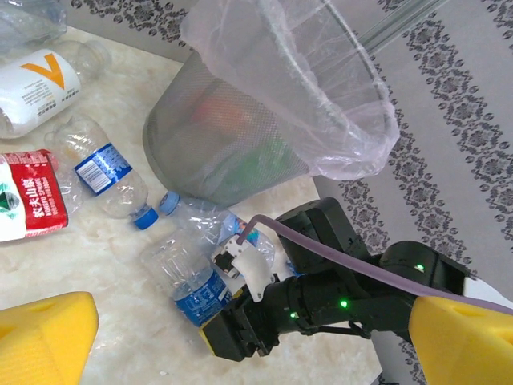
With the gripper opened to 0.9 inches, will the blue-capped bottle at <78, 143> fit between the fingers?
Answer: nope
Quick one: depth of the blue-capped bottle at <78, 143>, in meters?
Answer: around 0.354 meters
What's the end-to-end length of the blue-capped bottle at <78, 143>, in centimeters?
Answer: around 15.5 centimeters
